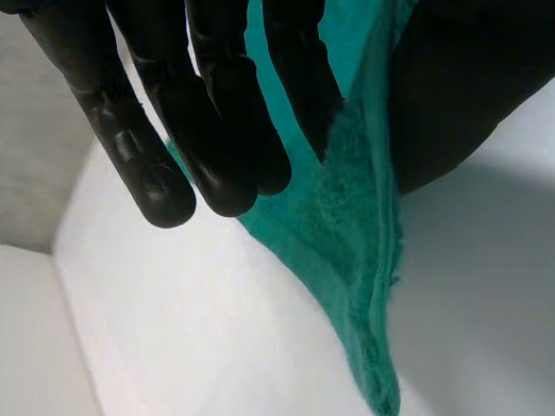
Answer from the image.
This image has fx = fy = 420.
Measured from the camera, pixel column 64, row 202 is 69 cm away.
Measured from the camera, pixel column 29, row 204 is 67 cm away.
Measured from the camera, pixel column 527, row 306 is 20 cm away.
